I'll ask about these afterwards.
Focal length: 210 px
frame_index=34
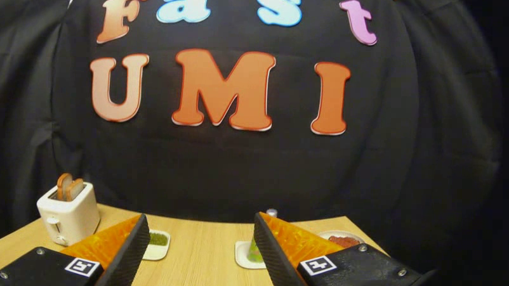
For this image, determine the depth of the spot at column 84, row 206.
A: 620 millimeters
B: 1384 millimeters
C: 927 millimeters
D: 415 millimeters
D
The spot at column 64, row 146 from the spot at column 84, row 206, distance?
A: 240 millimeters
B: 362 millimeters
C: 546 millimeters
C
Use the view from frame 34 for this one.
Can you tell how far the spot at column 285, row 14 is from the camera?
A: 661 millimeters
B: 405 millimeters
A
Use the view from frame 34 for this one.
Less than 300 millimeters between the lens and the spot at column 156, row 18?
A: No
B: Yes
A
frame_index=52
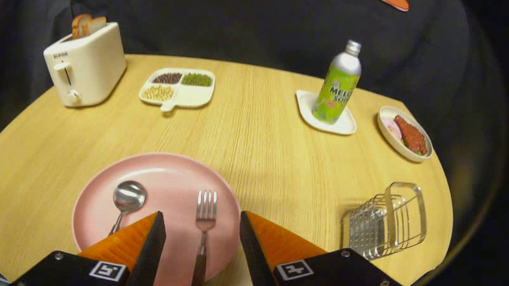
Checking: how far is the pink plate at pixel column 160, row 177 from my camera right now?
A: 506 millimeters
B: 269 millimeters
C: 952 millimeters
B
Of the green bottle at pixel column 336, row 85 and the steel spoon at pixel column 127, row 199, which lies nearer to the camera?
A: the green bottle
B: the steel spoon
B
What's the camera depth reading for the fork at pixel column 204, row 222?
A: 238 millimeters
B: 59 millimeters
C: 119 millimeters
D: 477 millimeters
A
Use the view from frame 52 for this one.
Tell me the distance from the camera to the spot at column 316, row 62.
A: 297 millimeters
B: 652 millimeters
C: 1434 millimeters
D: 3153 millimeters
B
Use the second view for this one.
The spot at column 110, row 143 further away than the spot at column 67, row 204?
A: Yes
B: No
A
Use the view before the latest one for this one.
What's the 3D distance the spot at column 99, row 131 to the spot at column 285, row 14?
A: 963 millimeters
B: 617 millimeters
A
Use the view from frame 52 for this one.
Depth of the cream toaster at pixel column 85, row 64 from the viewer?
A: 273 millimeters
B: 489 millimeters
A
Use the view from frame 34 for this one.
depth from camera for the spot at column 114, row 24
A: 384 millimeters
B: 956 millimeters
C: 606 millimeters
C
